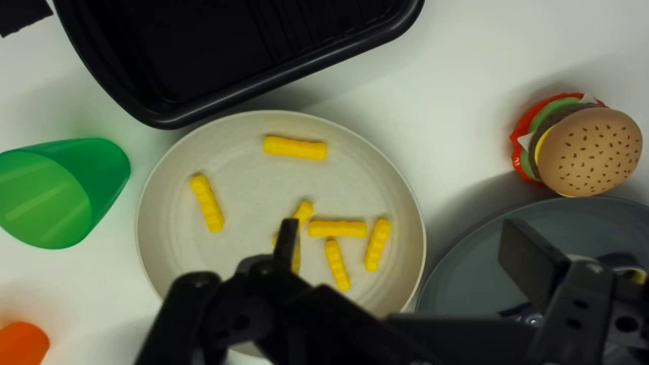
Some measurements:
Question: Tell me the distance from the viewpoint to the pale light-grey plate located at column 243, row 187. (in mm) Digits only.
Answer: 337

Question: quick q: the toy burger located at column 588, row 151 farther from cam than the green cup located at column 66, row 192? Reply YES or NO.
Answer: NO

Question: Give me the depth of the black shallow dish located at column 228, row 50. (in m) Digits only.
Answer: 0.293

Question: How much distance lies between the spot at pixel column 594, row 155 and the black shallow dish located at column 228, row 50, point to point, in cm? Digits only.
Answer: 27.5

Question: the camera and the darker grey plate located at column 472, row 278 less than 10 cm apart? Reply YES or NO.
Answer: NO

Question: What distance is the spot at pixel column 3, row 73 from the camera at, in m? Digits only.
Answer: 0.306

